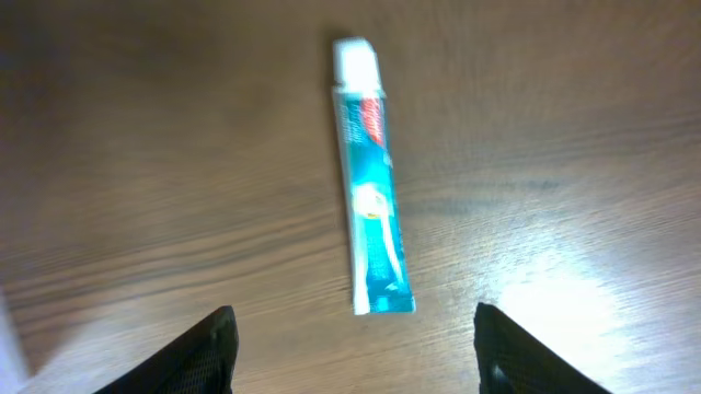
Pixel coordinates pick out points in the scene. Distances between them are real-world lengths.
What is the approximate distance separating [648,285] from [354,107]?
213 mm

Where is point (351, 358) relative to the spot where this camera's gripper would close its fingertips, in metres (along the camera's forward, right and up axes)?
(0.136, 0.003, -0.071)

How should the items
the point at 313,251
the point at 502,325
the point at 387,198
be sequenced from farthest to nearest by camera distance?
the point at 313,251
the point at 387,198
the point at 502,325

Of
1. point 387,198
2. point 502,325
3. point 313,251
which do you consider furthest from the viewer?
point 313,251

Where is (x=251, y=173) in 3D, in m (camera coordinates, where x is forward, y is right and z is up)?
(0.208, -0.056, 0.013)

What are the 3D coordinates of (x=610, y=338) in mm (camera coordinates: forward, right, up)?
(226, 169, -92)

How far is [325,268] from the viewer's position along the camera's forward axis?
0.219 m

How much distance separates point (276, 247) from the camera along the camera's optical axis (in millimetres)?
217

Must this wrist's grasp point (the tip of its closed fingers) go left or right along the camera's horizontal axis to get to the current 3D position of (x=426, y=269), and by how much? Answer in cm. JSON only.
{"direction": "right", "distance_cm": 4.9}

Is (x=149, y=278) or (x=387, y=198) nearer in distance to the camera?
(x=387, y=198)

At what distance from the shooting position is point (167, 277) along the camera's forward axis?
8.69 inches

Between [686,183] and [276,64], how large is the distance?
0.811ft

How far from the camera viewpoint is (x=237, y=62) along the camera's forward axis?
19.6 centimetres

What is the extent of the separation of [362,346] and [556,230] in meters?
0.141

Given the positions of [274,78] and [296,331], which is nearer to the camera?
[274,78]

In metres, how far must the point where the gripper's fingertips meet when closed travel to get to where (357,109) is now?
0.116

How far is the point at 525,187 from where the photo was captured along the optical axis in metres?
0.208

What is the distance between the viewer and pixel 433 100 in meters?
0.199

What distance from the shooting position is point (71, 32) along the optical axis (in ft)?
0.636

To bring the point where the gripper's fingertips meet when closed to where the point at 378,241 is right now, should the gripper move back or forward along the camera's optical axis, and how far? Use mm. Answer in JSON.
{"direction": "forward", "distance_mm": 103}

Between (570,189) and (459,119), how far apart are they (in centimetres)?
7.9

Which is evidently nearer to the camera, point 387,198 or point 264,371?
point 387,198

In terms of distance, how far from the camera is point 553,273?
0.218m

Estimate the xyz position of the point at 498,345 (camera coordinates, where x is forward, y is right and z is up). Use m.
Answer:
(0.079, 0.034, -0.034)

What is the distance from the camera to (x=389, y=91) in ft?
0.652

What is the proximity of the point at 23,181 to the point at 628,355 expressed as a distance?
15.44 inches

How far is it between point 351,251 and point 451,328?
0.083 metres
